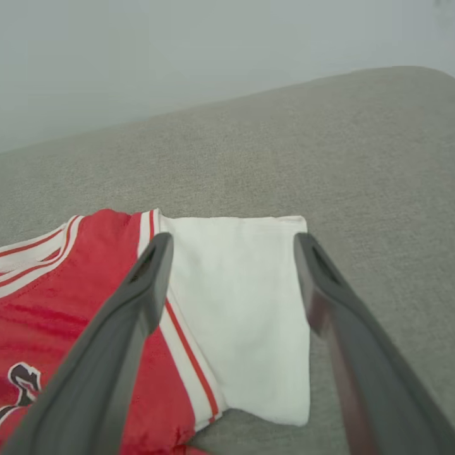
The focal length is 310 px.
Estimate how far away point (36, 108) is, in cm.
55.2
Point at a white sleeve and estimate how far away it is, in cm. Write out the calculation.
Location: (234, 288)
Edge pixels: (232, 218), (238, 408)
Span in pixels = √((238 - 232)² + (408 - 218)²) = 190 px
Actual span ≈ 13.1 cm
Distance from the camera = focal length × actual span / span in pixels = 310 × 13.1 / 190 = 21.4 cm
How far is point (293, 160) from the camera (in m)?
0.29
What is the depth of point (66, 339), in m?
0.20
